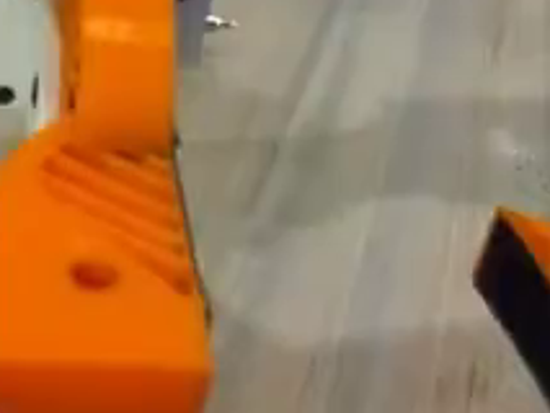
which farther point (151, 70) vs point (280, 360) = point (280, 360)
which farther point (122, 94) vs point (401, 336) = point (401, 336)
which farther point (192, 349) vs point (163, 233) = point (163, 233)
